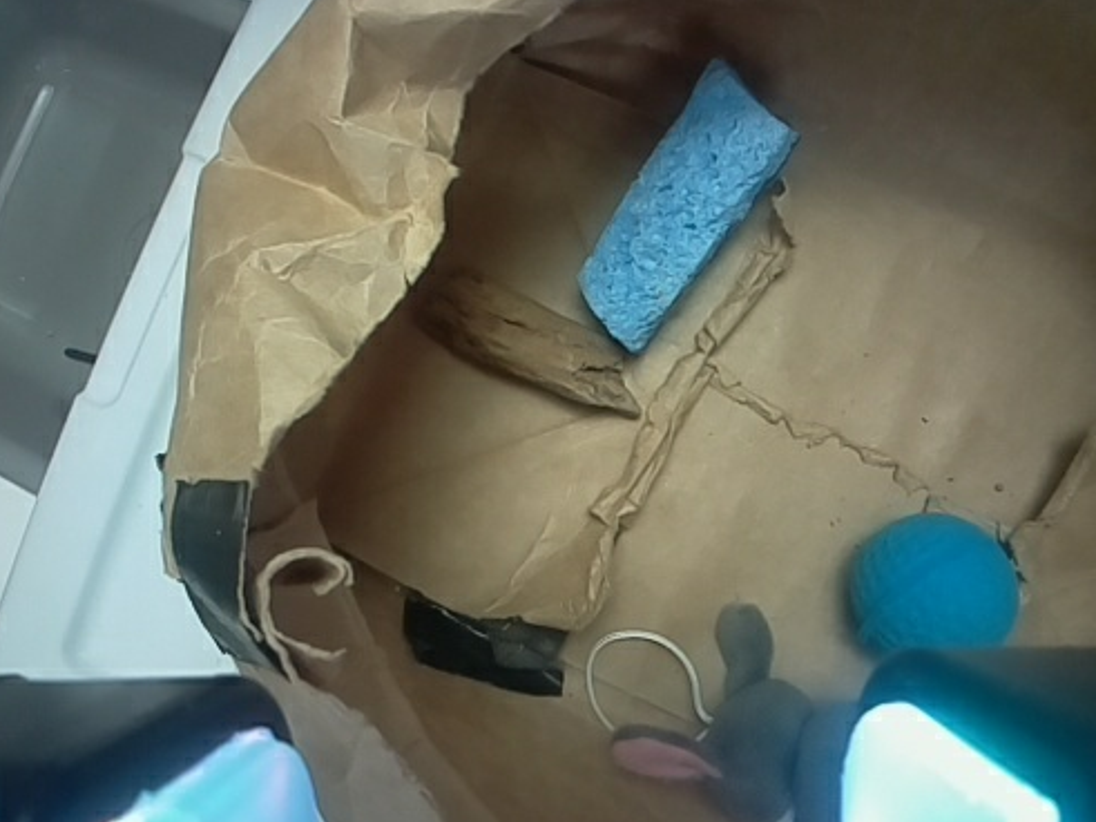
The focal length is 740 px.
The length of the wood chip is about 6.8 cm.
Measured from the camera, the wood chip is 20.0 cm away.
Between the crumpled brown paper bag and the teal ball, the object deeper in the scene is the teal ball.
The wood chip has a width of 2.1 cm.
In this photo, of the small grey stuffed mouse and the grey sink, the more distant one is the grey sink.
